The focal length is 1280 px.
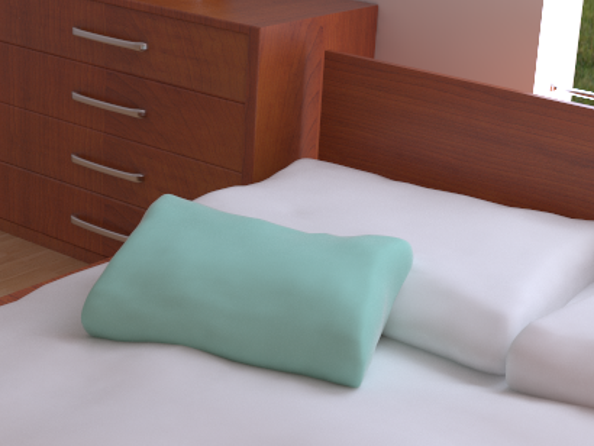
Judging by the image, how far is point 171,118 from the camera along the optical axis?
266cm

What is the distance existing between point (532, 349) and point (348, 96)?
3.10ft

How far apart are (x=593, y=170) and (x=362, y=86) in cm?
51

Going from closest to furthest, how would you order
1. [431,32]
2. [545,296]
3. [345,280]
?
[345,280] < [545,296] < [431,32]

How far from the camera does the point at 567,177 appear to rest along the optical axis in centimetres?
231

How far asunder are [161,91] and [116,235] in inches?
13.9

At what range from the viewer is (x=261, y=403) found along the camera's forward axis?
1.67 m

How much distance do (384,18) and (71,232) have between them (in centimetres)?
86

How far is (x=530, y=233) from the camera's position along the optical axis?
213cm

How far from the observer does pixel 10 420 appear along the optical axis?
5.34ft

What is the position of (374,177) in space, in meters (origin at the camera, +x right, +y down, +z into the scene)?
(0.14, -0.09, 2.39)

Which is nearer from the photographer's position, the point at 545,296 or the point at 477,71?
the point at 545,296

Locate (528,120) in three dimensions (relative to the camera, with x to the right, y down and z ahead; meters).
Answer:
(0.42, -0.19, 2.33)

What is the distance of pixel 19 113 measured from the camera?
295 centimetres

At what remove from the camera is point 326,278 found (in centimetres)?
181

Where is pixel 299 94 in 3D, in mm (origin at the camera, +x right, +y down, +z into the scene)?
(5, -262, 2614)

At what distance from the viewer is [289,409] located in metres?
1.66

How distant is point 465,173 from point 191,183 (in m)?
0.59

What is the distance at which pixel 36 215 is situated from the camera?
3.00 m

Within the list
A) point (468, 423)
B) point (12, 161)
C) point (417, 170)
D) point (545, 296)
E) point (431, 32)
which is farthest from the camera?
point (12, 161)

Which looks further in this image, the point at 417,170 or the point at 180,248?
the point at 417,170

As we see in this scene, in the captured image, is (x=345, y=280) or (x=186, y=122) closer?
(x=345, y=280)

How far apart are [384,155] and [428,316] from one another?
71 cm
